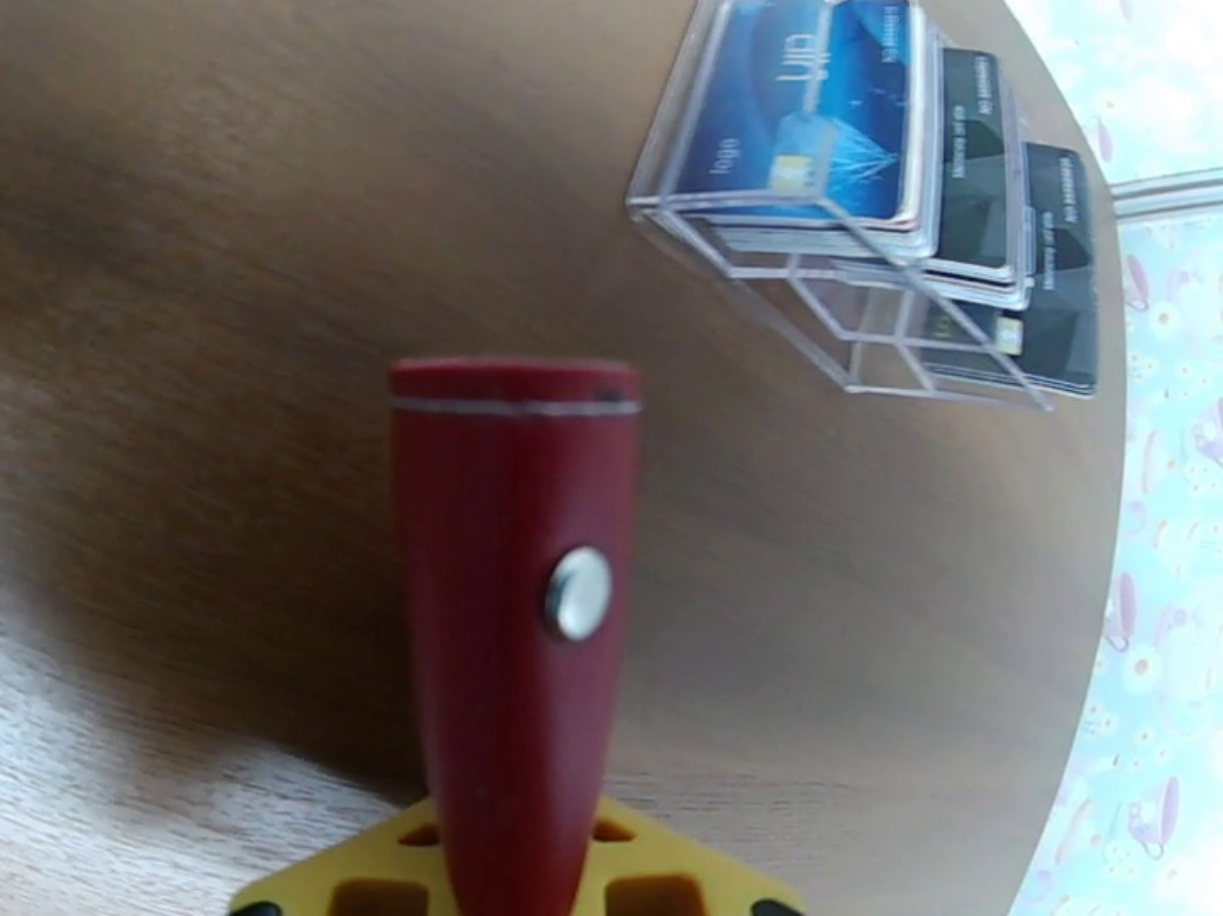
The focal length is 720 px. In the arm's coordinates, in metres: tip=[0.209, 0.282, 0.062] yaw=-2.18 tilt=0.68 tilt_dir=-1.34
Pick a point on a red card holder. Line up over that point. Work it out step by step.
Red card holder: at (520, 630)
Spot straight below the gripper: (415, 686)
Gap right in the picture ~ -0.018 m, ignoring height (the point only appears right of the landing spot because of the viewpoint)
Gap up in the picture ~ 0.033 m
Picture right, in the arm's axes = (cos(yaw), sin(yaw)) = (cos(-2.18), sin(-2.18)) = (-0.572, -0.820)
Picture up, in the arm's axes = (-sin(yaw), cos(yaw)) = (0.820, -0.572)
Move = gap right * picture right + gap up * picture up = -0.018 * (-0.572, -0.820) + 0.033 * (0.820, -0.572) = (0.037, -0.004) m
New position = tip + move = (0.209, 0.282) + (0.037, -0.004) = (0.246, 0.278) m
Length of the move = sqrt(0.037**2 + (-0.004)**2) = 0.037 m
Lined up already (within 0.02 m)? 0.037 >= 0.02, so no
